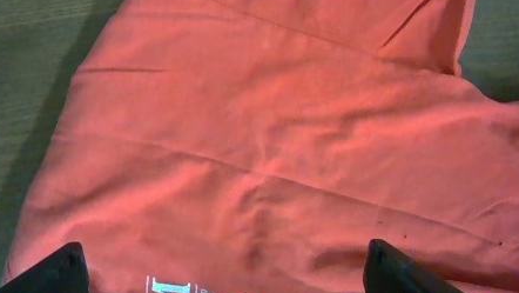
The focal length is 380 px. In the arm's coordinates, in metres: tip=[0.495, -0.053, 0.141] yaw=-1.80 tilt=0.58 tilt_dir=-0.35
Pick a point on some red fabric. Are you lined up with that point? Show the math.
Red fabric: pixel (278, 132)
Spot straight below the gripper: (208, 207)
Error right in the image ≈ 0.044 m
Error up in the image ≈ 0.048 m
Image right, in the arm's axes = (cos(yaw), sin(yaw)) = (cos(-1.80), sin(-1.80)) = (-0.227, -0.974)
Image up, in the arm's axes = (-sin(yaw), cos(yaw)) = (0.974, -0.227)
Move = error right * image right + error up * image up = 0.044 * (-0.227, -0.974) + 0.048 * (0.974, -0.227) = (0.037, -0.054) m
Target = tip + move = (0.495, -0.053) + (0.037, -0.054) = (0.532, -0.107) m
Distance to move = sqrt(0.037^2 + (-0.054)^2) = 0.065 m
Lined up (within 0.02 m)? 0.065 >= 0.02, so no
